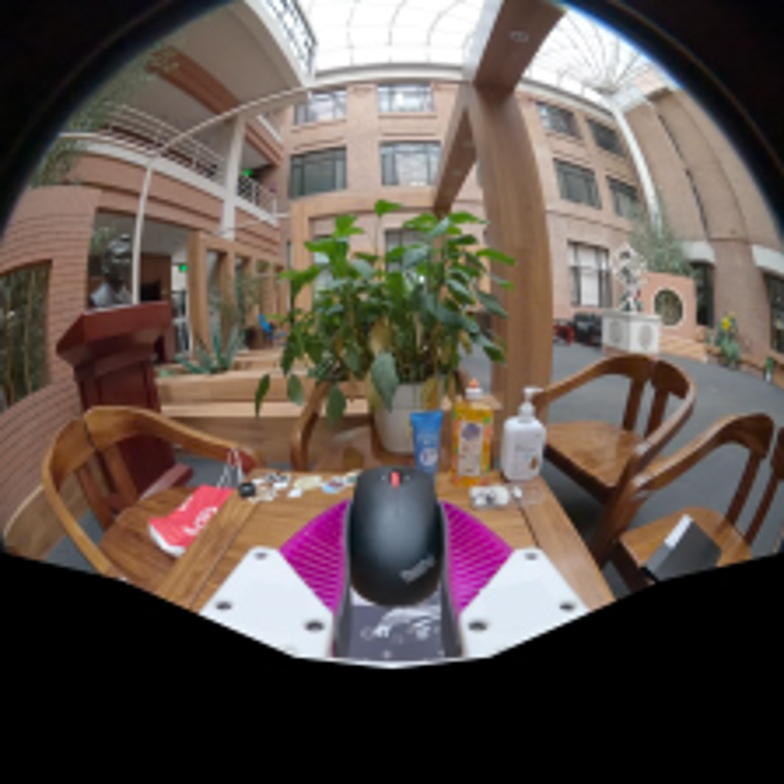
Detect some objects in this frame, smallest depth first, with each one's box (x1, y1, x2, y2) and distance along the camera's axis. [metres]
1. red bag: [147, 452, 242, 556]; 0.560 m
2. yellow liquid bottle: [452, 382, 494, 486]; 0.575 m
3. white pump bottle: [500, 388, 546, 480]; 0.578 m
4. blue tube: [410, 410, 444, 472]; 0.589 m
5. wooden chair: [532, 354, 696, 567]; 0.934 m

